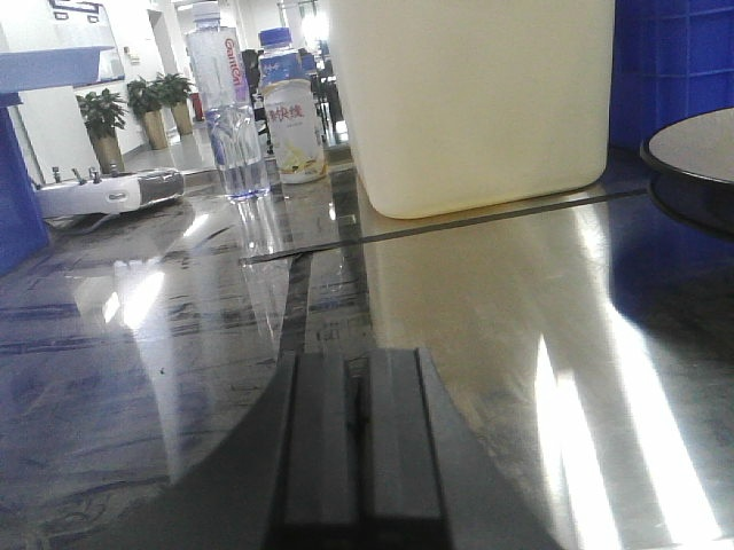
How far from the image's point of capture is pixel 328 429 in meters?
0.088

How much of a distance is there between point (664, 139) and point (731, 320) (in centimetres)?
12.9

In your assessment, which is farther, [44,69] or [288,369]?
[44,69]

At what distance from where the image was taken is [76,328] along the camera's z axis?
0.419m

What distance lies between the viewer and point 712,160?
0.356 m

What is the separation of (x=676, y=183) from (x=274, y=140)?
0.505 m

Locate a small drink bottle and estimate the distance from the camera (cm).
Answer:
[289, 115], 69.7 cm

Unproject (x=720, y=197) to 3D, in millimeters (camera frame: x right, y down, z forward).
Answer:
(176, -25, 272)

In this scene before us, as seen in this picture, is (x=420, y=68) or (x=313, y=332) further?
(x=420, y=68)

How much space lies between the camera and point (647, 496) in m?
0.200

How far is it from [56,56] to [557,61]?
1.382 ft

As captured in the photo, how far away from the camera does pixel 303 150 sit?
28.09 inches

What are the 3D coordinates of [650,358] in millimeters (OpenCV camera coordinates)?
(142, 52, 272)

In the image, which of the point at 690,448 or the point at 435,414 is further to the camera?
the point at 690,448

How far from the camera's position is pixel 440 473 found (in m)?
0.078

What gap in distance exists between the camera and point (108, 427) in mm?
292

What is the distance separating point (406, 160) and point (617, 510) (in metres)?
0.341

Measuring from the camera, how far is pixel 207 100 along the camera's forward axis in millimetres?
664
